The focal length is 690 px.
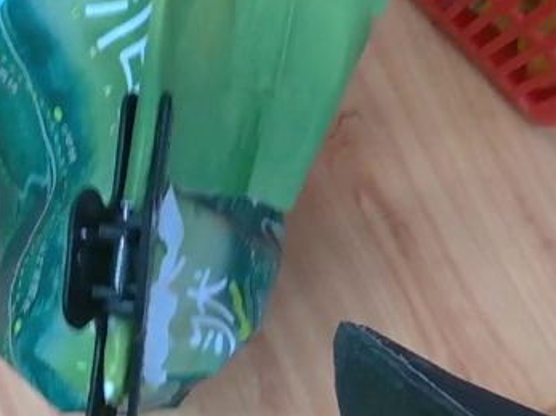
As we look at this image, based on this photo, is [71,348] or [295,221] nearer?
[71,348]

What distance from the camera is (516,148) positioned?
43.5 centimetres

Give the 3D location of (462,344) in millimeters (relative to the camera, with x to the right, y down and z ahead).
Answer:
(99, 77, 404)

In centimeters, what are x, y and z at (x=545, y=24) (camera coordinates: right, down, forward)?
(12.2, -8.5, 36.1)

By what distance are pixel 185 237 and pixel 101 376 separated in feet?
0.19

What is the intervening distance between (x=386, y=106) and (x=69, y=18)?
0.23 m

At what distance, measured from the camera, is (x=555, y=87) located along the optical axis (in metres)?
0.40

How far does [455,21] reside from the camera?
0.41 metres

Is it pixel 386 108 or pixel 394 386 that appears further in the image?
pixel 386 108

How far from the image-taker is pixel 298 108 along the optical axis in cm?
24.4

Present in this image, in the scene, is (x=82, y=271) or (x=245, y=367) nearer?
(x=82, y=271)

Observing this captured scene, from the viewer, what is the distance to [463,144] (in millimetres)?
429

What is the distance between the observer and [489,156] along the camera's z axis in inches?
16.96

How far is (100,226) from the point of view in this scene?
172 mm

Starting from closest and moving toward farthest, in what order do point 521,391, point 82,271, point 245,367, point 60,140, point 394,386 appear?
1. point 394,386
2. point 82,271
3. point 60,140
4. point 245,367
5. point 521,391

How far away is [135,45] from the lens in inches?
8.81

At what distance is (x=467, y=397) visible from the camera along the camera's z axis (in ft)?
0.35

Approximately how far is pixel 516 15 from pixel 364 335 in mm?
279

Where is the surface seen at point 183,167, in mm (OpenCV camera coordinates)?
(-29, -12, 211)

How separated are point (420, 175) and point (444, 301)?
2.89 inches

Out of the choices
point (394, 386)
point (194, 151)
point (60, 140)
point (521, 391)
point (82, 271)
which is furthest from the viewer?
point (521, 391)

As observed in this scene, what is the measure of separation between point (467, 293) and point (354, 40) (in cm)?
20.8

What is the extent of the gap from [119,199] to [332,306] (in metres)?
0.23
